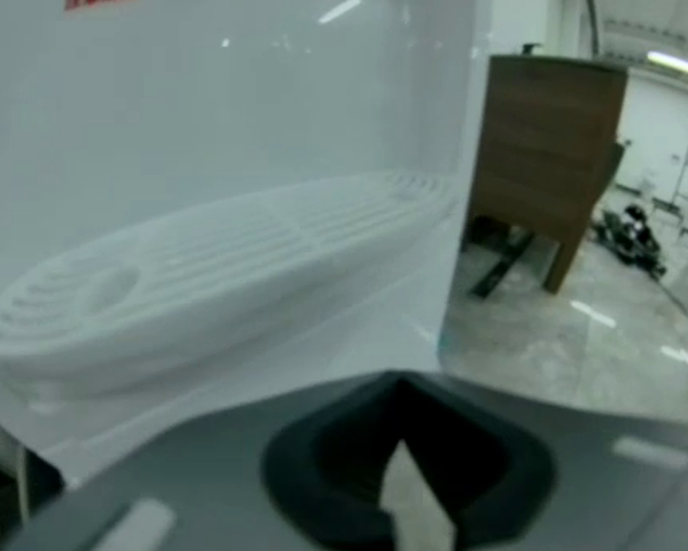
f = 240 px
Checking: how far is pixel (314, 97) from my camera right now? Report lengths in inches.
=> 3.7
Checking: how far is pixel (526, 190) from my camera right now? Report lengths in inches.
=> 23.1
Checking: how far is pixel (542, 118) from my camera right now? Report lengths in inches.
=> 18.0
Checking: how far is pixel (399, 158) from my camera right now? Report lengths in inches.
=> 5.4
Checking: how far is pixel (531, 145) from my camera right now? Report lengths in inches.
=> 20.4
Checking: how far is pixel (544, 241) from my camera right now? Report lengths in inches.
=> 35.7
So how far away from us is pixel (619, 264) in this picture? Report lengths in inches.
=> 28.3
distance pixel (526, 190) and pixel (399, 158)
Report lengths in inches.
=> 28.2
